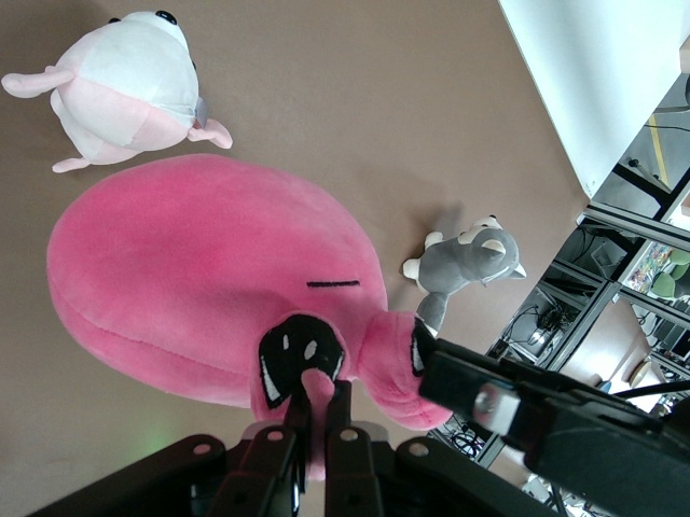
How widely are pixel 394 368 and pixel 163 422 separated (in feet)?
1.856

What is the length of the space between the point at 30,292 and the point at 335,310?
1.485 feet

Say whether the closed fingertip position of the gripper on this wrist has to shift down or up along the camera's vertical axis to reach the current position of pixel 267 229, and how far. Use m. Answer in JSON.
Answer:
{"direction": "up", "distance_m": 0.078}

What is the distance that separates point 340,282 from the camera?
194 millimetres

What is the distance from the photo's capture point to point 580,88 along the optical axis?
0.895 meters

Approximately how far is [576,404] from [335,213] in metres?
0.148

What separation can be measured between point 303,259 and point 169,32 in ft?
0.826

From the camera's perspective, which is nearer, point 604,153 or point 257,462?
point 257,462

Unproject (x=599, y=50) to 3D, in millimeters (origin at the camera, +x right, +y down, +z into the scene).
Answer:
(535, -453, 880)

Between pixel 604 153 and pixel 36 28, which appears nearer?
pixel 36 28

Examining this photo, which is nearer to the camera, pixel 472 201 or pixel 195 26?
pixel 195 26

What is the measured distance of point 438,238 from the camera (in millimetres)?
815

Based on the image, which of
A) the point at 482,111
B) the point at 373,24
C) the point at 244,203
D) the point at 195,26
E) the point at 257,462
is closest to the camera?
the point at 257,462

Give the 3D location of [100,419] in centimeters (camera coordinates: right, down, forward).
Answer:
(-34.8, 22.0, 58.2)

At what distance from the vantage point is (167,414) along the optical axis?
64.2cm

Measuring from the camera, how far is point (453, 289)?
0.778 meters

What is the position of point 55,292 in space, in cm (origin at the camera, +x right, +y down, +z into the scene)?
(-13.5, 1.4, 19.1)

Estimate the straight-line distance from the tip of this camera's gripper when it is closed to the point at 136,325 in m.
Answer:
0.089

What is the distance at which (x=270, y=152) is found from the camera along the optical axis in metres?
0.563

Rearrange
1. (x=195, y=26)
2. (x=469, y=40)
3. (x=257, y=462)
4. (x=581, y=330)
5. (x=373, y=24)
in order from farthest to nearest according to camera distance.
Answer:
(x=581, y=330)
(x=469, y=40)
(x=373, y=24)
(x=195, y=26)
(x=257, y=462)

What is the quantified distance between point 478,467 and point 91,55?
35.2 centimetres

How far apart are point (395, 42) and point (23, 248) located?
539 mm

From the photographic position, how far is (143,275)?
0.600 ft

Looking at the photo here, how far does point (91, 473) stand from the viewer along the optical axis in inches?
23.94

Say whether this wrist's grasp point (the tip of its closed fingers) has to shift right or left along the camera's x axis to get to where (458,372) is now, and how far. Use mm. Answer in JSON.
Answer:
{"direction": "right", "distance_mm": 67}

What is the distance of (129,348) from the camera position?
178mm

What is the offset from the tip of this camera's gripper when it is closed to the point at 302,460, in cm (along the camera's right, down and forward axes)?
(-0.4, -0.2, -3.7)
